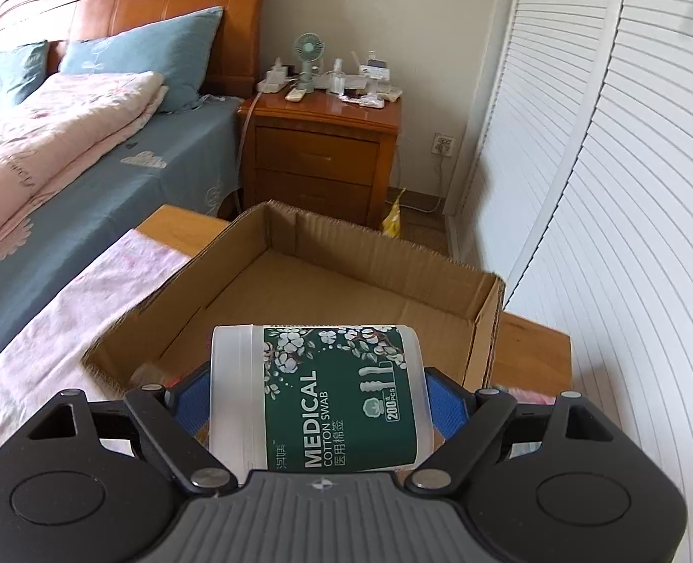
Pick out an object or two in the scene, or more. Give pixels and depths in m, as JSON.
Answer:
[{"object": "cotton swab jar", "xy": [322, 398], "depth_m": 0.112}, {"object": "cardboard box", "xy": [488, 331], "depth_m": 0.289}]

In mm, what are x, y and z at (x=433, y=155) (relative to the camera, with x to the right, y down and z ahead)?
(356, -504, 1425)

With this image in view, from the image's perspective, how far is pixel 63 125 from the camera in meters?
0.641

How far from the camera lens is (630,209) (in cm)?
38.8

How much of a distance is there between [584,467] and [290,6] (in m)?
1.459

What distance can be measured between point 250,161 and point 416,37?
0.748 metres

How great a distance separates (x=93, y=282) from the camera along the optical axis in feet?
1.163

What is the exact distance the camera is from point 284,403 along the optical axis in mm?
109

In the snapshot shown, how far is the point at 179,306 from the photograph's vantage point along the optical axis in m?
0.296

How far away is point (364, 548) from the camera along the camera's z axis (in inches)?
1.65

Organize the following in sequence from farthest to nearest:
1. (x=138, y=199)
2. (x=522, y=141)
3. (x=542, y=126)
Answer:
(x=522, y=141) → (x=542, y=126) → (x=138, y=199)

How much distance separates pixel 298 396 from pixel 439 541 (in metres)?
0.074

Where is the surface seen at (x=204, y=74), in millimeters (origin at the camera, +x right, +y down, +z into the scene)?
(-443, -667, 1007)

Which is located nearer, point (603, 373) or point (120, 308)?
point (120, 308)

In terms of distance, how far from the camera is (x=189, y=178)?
2.810 feet

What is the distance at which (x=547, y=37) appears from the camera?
0.693 meters

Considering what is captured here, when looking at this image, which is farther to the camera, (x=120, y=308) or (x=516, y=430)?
(x=120, y=308)

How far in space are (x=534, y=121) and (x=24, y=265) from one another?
114.2 centimetres
